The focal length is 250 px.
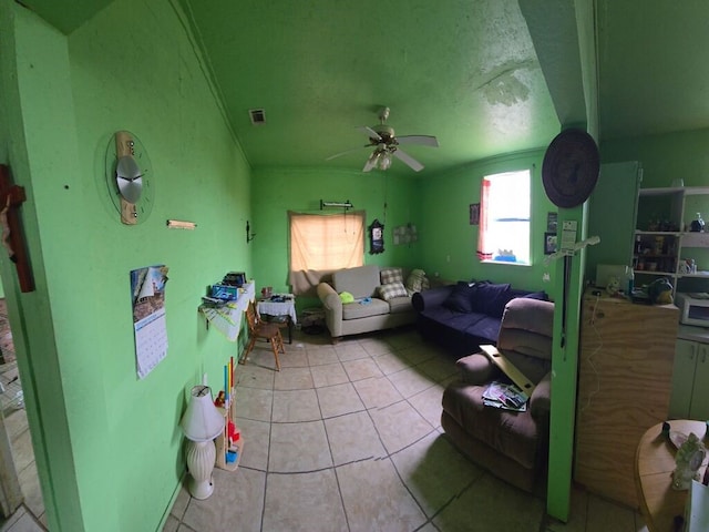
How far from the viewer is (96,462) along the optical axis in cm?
78

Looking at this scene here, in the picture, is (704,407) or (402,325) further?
(402,325)

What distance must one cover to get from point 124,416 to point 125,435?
0.08 metres

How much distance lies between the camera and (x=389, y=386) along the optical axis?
250cm

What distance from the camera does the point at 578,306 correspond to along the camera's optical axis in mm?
1309

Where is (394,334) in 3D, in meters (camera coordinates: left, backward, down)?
(-0.62, -3.84, 1.05)

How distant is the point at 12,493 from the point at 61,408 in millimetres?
1336

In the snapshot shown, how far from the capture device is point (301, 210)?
4.18 metres

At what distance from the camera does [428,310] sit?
3498mm

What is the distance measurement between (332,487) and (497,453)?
1007mm

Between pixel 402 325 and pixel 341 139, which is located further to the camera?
pixel 402 325

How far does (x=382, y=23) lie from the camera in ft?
4.28

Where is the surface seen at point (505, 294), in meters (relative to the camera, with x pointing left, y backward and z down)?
(-1.99, -3.28, 0.37)

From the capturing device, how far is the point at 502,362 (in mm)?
1841

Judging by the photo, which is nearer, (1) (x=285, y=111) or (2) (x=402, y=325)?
(1) (x=285, y=111)

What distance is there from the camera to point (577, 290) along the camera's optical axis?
1.26 m

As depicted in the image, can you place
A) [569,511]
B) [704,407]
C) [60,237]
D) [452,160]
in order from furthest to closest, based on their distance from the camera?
1. [452,160]
2. [704,407]
3. [569,511]
4. [60,237]

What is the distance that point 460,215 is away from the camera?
408cm

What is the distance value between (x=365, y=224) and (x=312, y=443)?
3386 millimetres

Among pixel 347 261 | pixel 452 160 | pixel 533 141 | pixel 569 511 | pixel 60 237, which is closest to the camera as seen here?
pixel 60 237

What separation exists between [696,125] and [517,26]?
2.34 metres

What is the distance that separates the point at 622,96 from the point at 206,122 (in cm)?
302

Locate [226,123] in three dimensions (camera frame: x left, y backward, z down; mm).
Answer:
(1189, -2316, -1323)
